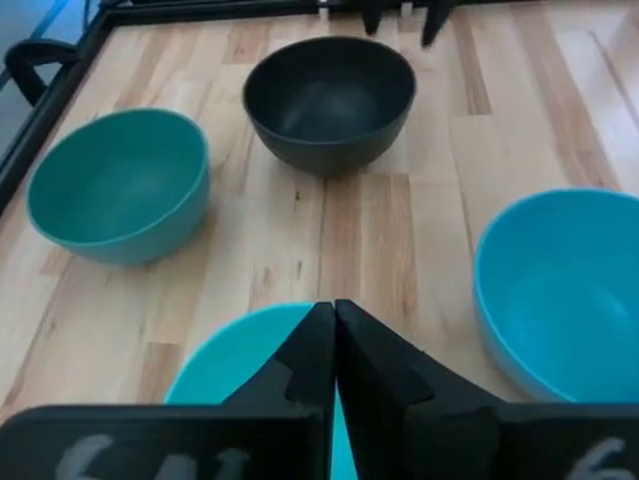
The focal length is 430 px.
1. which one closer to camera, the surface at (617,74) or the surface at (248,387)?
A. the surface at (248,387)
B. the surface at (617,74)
A.
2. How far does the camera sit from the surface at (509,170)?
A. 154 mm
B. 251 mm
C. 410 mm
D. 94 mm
C.
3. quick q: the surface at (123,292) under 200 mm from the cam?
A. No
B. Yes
A.
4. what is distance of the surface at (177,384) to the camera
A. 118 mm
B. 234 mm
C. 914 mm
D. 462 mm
B.
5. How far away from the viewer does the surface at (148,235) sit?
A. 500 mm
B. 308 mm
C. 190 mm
B.
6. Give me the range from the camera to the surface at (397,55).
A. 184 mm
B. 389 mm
B.
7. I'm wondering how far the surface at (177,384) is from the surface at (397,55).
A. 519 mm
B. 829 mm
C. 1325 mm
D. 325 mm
D.
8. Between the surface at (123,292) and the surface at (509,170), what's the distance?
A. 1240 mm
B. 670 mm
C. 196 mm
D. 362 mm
D.
